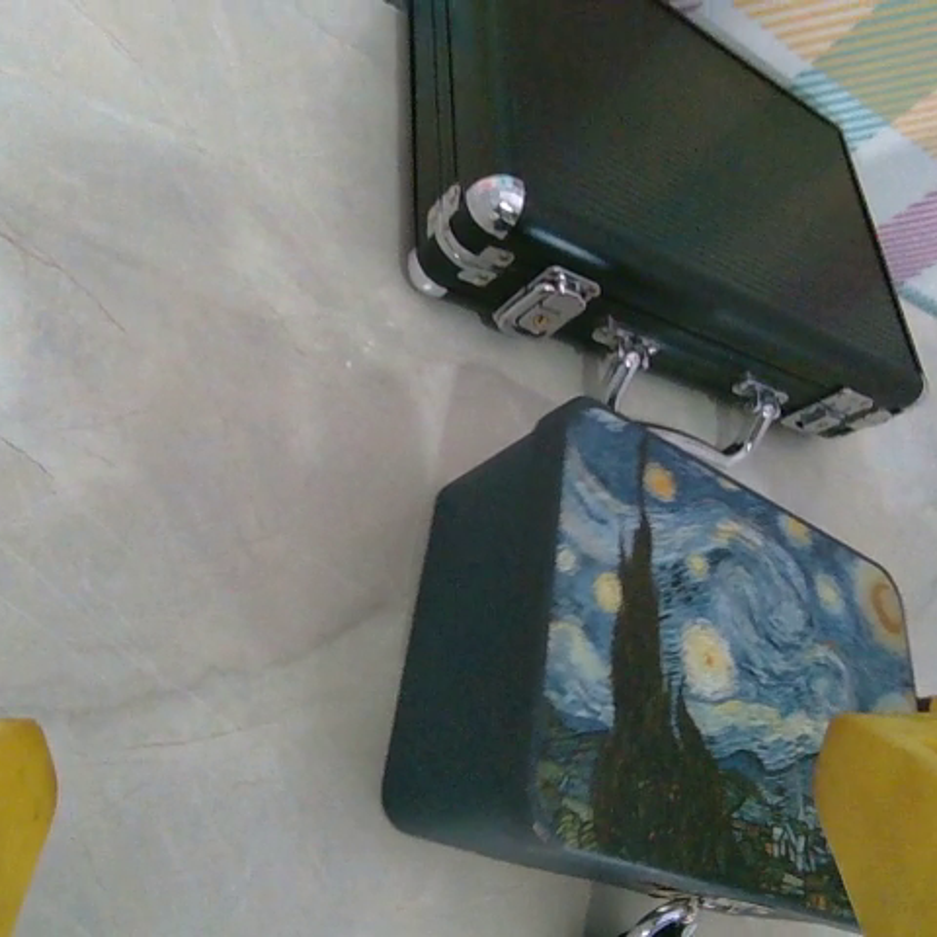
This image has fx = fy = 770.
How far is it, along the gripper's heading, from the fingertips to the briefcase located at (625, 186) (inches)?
The axial distance from the jaws to the briefcase located at (625, 186) is 10.3 in.
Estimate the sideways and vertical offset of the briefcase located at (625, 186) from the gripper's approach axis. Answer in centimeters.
Aligning the claw with the briefcase located at (625, 186) in the end effector's frame takes 8.1 cm right and 4.0 cm up.
